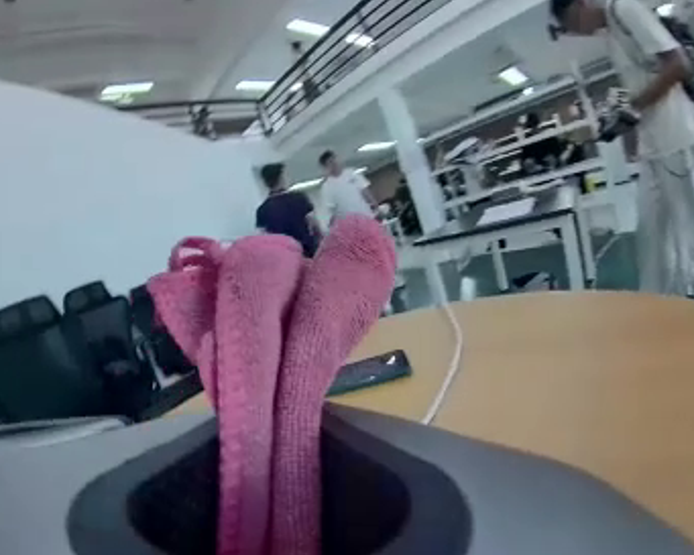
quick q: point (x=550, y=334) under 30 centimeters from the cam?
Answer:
no
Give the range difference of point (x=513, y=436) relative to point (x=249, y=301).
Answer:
Point (x=513, y=436) is farther by 31.4 centimeters.
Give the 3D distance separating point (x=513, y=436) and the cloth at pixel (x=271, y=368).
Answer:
It's about 45.5 centimeters.
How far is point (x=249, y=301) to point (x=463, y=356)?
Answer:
~64.2 centimeters
